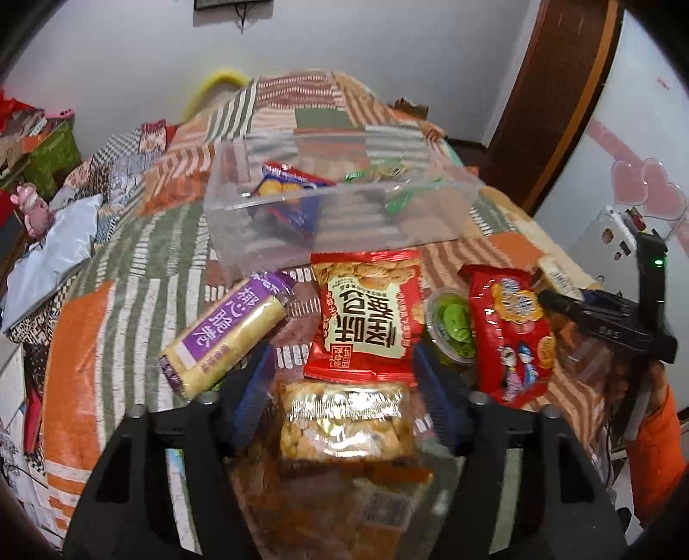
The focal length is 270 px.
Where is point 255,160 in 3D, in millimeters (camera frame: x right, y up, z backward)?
(-130, 169, -338)

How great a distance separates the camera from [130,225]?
0.241 metres

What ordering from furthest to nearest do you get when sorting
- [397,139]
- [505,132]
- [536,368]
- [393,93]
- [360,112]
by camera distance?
[505,132], [393,93], [360,112], [397,139], [536,368]

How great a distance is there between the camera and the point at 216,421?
6.6 centimetres

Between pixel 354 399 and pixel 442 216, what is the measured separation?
0.194m

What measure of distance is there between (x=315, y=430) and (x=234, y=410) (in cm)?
6.5

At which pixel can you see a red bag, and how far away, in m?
(513,332), 0.154 m

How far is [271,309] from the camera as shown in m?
0.175

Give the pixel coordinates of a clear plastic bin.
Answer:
(241,207)

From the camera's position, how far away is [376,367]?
0.157 m

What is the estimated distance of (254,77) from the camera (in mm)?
1071

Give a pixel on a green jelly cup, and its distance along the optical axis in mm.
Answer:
[452,328], 164 mm

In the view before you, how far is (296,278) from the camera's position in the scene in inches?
8.63

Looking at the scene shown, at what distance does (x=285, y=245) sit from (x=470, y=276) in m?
0.142

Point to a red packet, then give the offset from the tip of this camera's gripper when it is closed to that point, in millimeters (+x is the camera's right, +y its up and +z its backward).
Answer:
(366,315), offset (13, 12, -34)

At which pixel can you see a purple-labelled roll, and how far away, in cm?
[233, 332], 16.2 cm

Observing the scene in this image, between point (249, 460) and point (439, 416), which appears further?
point (249, 460)

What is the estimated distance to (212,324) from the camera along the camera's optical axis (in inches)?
6.34

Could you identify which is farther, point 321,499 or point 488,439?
point 321,499

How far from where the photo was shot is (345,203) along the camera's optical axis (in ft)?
0.642

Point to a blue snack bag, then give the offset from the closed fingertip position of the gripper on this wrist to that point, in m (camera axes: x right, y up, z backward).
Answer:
[293, 194], offset (-0.036, 0.093, -0.045)

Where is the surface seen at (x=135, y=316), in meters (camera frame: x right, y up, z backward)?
(-0.180, -0.033, -0.172)

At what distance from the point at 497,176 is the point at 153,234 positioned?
2348mm
